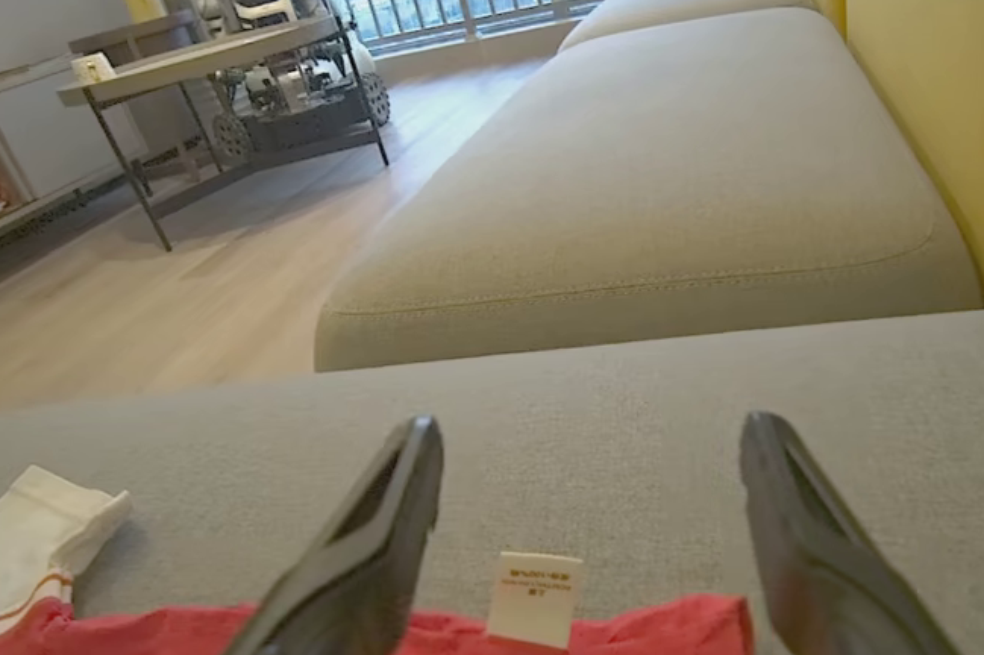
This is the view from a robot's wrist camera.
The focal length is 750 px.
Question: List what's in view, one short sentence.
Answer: A grey sofa, red fabric with a printed tag, a white piece of cloth, a table with thin dark legs, a wheeled machine behind it, a wood-look floor, a window with railings and the two gripper fingers.

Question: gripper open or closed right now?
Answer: Open, fingers spread apart

Question: width check, the item seen at (535, 598) vs 50 mm: is it wider
Answer: No

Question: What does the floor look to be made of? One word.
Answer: Wood

